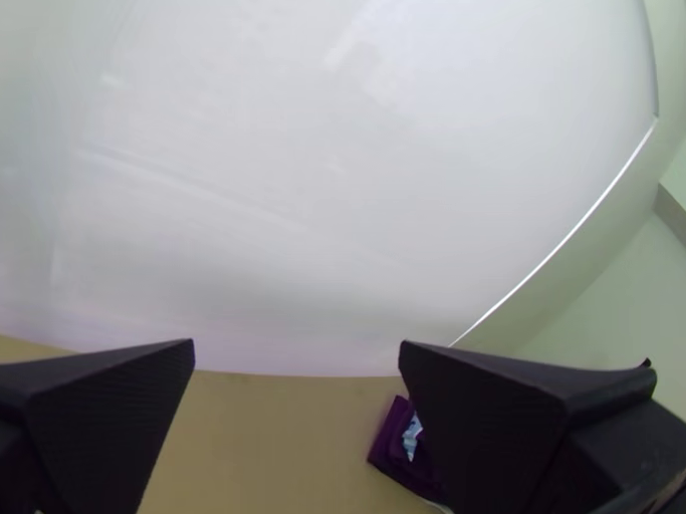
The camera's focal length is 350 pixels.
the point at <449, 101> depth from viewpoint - 506 mm
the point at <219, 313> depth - 634 mm
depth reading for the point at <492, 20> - 416 mm
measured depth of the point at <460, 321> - 1104 mm
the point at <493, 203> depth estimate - 736 mm
